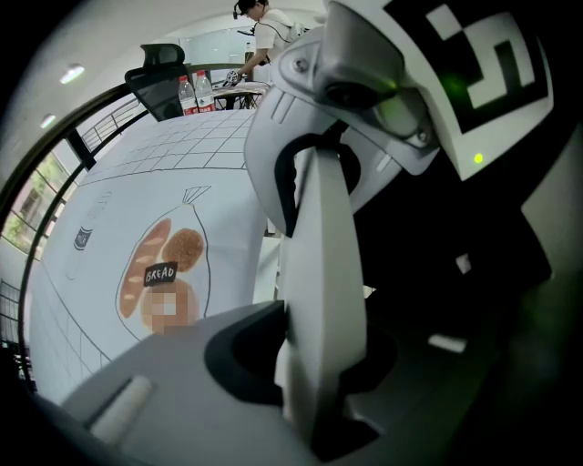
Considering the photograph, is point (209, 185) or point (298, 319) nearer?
point (298, 319)

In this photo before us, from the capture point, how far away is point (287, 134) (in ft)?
0.209

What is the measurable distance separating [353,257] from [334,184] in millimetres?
50

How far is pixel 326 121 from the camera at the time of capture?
58 millimetres

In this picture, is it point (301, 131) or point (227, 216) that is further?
point (227, 216)

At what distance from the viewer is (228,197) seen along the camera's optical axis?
0.165 meters

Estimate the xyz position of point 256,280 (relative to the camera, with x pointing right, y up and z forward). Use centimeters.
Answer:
(-3.6, -4.5, 12.3)

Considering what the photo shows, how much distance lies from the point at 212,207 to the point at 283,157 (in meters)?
0.124

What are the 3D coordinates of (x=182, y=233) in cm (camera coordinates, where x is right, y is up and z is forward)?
(-12.8, -0.1, 13.2)

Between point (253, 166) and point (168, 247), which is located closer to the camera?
point (253, 166)

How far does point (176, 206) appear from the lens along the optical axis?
0.148 meters

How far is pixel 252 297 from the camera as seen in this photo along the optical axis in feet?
0.377

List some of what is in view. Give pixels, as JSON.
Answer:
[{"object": "small black label", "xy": [160, 271]}]

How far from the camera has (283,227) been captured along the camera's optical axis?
0.118 metres

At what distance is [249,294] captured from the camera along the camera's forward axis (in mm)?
115

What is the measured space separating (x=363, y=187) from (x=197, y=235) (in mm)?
166

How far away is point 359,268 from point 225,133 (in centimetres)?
37.2

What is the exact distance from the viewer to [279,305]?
10.0 cm
